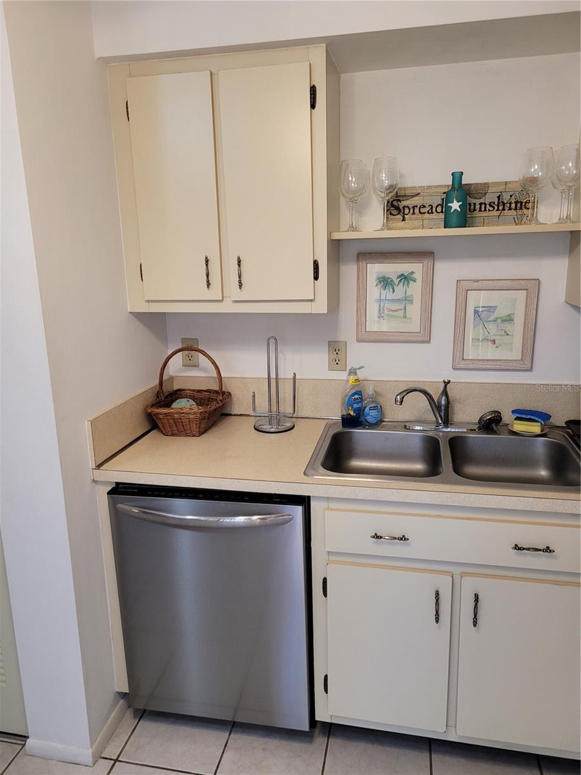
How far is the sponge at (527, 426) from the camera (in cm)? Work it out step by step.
Opposite edges: (511, 425), (544, 429)
Physical span ≈ 11.4 cm
Span in pixels = √((544 − 511)² + (429 − 425)²) = 33 px
Focal length ≈ 580 px
Distance = focal length × physical span / span in pixels = 580 × 11.4 / 33 = 200.4 cm
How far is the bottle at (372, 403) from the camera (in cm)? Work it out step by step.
Opposite edges: (371, 385), (371, 427)
Physical span ≈ 15.2 cm
Span in pixels = 427 − 385 = 42 px
Distance = focal length × physical span / span in pixels = 580 × 15.2 / 42 = 209.9 cm
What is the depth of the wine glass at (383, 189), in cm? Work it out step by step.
Opposite edges: (385, 156), (385, 229)
Physical span ≈ 23.6 cm
Span in pixels = 229 − 156 = 73 px
Distance = focal length × physical span / span in pixels = 580 × 23.6 / 73 = 187.5 cm
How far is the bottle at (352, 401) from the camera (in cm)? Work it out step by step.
Opposite edges: (354, 367), (351, 427)
Physical span ≈ 21.8 cm
Span in pixels = √((354 − 351)² + (427 − 367)²) = 60 px
Distance = focal length × physical span / span in pixels = 580 × 21.8 / 60 = 210.7 cm
